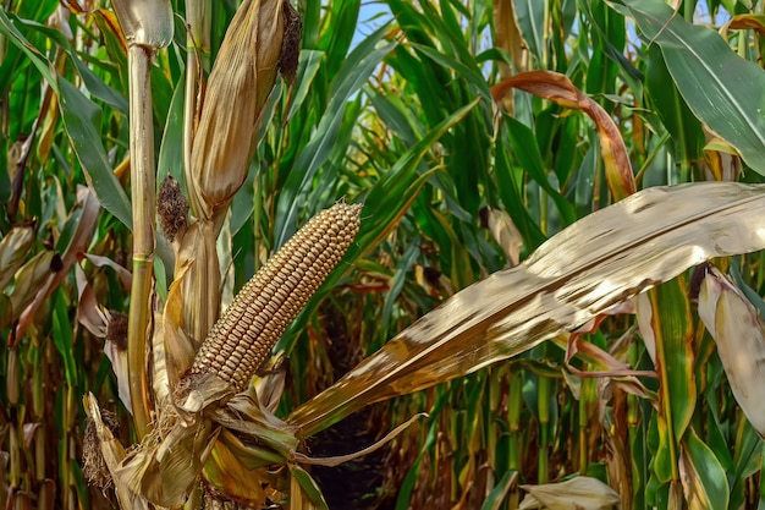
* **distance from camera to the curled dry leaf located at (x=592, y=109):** 1.38 meters
